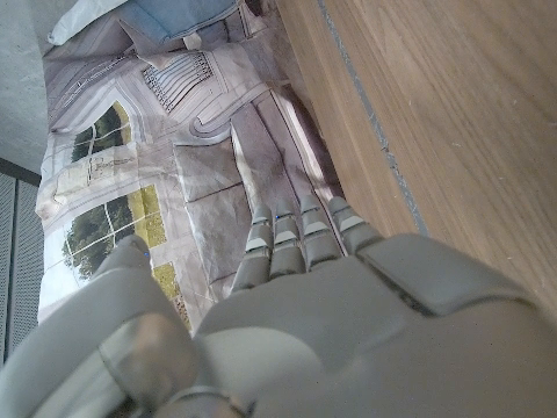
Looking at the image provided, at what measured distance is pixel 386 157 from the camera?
1.112 feet

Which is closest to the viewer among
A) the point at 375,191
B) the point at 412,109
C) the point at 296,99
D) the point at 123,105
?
the point at 412,109

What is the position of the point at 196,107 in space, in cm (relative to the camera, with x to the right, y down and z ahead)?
(-23.0, -25.8, 70.6)

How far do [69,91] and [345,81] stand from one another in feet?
2.855

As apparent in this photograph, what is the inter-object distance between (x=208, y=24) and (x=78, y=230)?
0.682 metres

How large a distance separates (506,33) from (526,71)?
0.023 m

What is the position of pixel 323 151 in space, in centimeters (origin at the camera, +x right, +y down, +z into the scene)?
(10.2, -12.6, 63.8)

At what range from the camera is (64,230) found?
0.592m

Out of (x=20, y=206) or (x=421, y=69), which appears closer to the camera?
(x=421, y=69)

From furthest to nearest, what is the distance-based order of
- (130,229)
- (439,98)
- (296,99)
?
(296,99) → (130,229) → (439,98)

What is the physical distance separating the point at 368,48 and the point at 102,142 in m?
0.753

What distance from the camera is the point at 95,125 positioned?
78.3 centimetres

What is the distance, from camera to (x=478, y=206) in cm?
21.0

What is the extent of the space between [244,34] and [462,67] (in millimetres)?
713

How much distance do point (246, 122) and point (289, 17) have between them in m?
0.254

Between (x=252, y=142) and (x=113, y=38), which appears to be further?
(x=113, y=38)

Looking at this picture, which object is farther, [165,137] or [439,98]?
[165,137]

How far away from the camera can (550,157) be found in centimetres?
15.2

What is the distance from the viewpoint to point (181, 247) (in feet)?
1.840

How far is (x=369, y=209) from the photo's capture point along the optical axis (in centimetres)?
44.8

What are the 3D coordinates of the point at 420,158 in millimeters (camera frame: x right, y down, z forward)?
(135, -45, 266)

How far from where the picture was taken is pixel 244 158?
0.668 m

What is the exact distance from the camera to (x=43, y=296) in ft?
1.940
